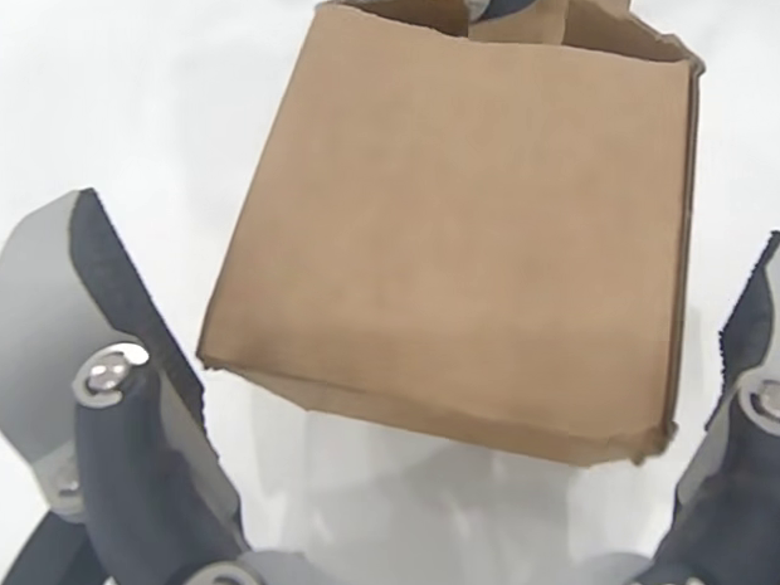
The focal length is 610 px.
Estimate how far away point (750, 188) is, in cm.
20.1
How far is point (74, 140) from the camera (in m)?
0.218
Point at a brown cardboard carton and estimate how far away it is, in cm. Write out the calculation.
Position in the image: (463, 234)
Opposite edges: (266, 146), (687, 234)
Size in pixels = sqrt((687 - 266)^2 + (234 - 146)^2) = 430 px
Real size ≈ 8.7 cm
Depth = focal length * real size / size in pixels = 610 * 8.7 / 430 = 12.3 cm
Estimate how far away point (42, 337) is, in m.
0.081
